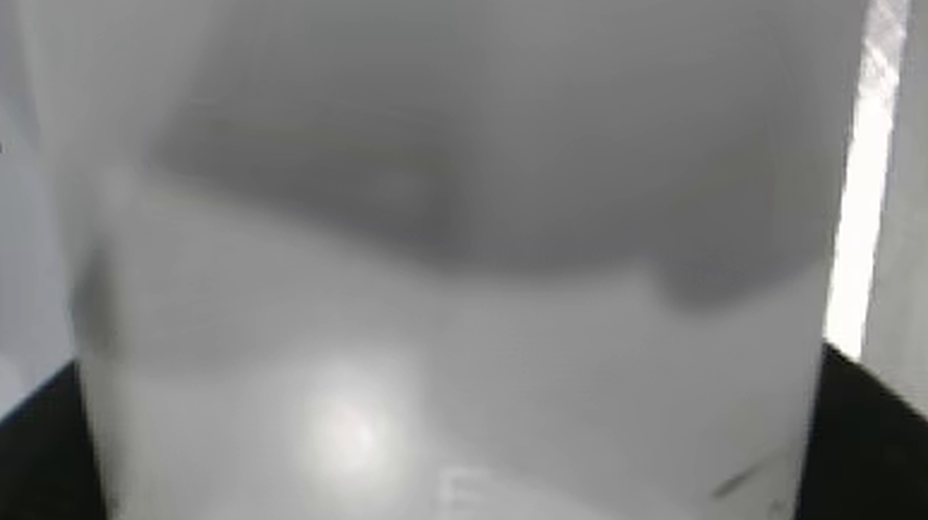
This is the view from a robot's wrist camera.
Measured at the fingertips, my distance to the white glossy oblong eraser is 33 millimeters.
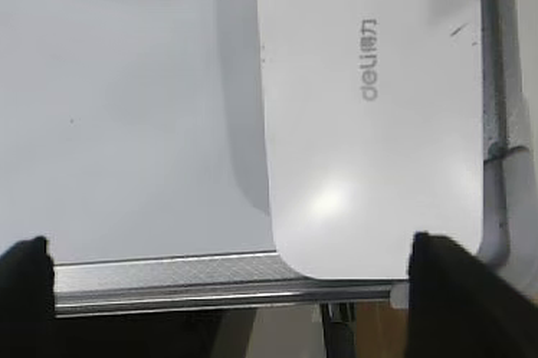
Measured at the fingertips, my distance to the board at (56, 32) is 162 millimeters.
